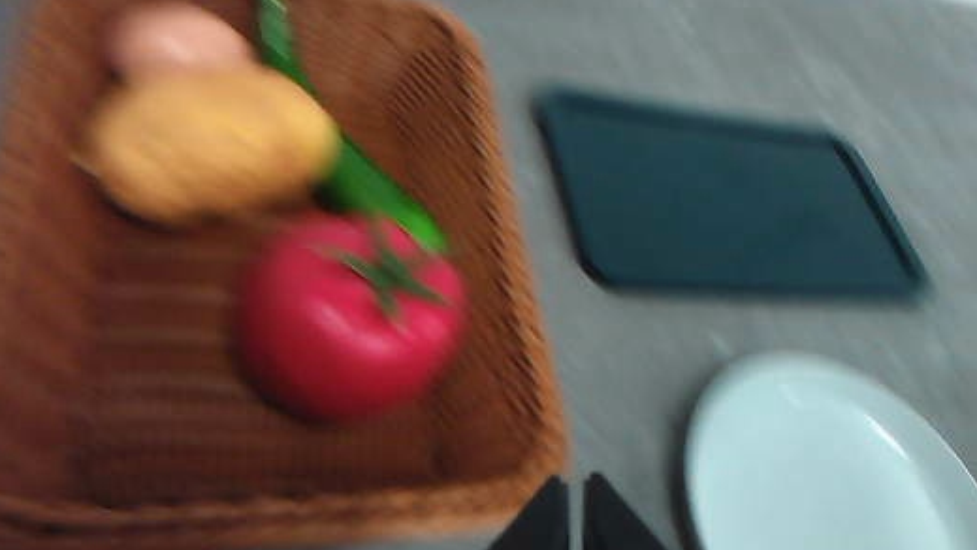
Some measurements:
Depth reading at the orange-yellow fruit (cm)? Tell me briefly. Answer: 33.8 cm, roughly.
need width of the orange-yellow fruit
Give it in cm. Tell me briefly. Answer: Approximately 6.2 cm.
The green vegetable and the tomato: which of them is farther from the lens? Tell me briefly. Answer: The green vegetable lies farther out.
The tomato at [347, 317] is how far from the orange-yellow fruit at [215, 144] (cm)? Tell me briefly. Answer: About 10.0 cm, straight-line.
